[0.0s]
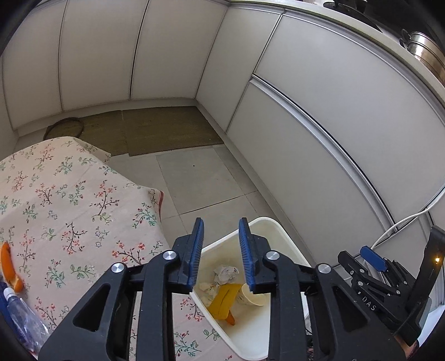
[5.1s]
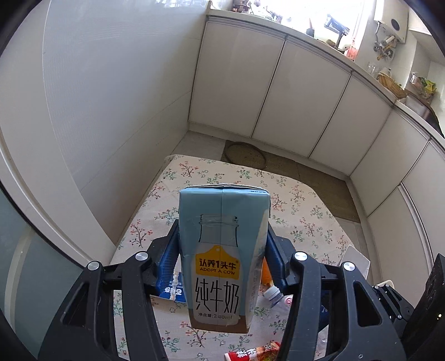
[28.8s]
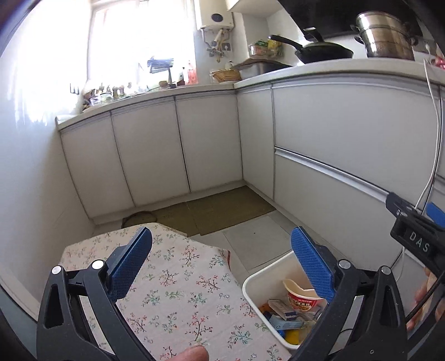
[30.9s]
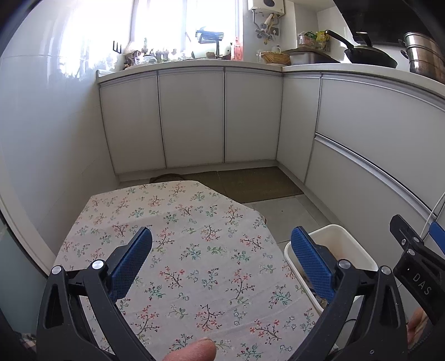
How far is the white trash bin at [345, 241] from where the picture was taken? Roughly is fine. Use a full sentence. The scene depth at the white trash bin at [345, 241] is 38 centimetres.
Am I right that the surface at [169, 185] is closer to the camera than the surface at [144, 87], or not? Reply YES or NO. YES
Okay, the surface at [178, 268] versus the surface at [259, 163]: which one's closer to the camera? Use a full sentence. Weighing the surface at [178, 268] against the surface at [259, 163] for camera distance, the nearer is the surface at [178, 268].
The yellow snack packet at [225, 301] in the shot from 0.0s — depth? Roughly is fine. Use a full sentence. Relative to the camera, the yellow snack packet at [225, 301] in the shot from 0.0s sits at a depth of 37 centimetres.
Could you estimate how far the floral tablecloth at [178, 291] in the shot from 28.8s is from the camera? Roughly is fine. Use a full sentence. The estimated depth of the floral tablecloth at [178, 291] in the shot from 28.8s from the camera is 33 centimetres.
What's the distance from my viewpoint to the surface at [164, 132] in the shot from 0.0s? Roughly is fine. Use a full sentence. Measured from the camera, the surface at [164, 132] in the shot from 0.0s is 80 centimetres away.
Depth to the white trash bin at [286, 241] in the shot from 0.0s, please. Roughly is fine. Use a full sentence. The range from the camera to the white trash bin at [286, 241] in the shot from 0.0s is 32 centimetres.
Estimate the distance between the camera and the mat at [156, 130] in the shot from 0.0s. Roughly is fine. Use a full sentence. From the look of it, the mat at [156, 130] in the shot from 0.0s is 79 centimetres from the camera.
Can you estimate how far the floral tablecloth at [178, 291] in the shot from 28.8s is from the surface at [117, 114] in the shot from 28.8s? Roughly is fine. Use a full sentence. The distance of the surface at [117, 114] in the shot from 28.8s from the floral tablecloth at [178, 291] in the shot from 28.8s is about 96 centimetres.
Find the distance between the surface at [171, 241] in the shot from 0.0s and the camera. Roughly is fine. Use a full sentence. The image puts the surface at [171, 241] in the shot from 0.0s at a depth of 50 centimetres.
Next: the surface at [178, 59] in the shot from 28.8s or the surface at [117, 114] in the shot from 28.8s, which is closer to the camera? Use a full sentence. Comparing the surface at [178, 59] in the shot from 28.8s and the surface at [117, 114] in the shot from 28.8s, the smaller distance from the camera belongs to the surface at [117, 114] in the shot from 28.8s.
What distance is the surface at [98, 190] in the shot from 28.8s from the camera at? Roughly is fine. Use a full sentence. The depth of the surface at [98, 190] in the shot from 28.8s is 91 centimetres.
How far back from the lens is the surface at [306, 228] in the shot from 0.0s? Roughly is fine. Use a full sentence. Along the camera's viewing axis, the surface at [306, 228] in the shot from 0.0s is 53 centimetres out.
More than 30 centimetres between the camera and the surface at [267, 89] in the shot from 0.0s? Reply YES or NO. YES
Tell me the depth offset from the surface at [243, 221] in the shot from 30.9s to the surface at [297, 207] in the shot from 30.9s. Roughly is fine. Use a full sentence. Measured from the camera, the surface at [297, 207] in the shot from 30.9s sits behind the surface at [243, 221] in the shot from 30.9s by 45 centimetres.
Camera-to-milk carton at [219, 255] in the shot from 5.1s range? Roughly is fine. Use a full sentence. The camera sees the milk carton at [219, 255] in the shot from 5.1s at a depth of 9 centimetres.
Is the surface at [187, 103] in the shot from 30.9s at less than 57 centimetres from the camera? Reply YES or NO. NO
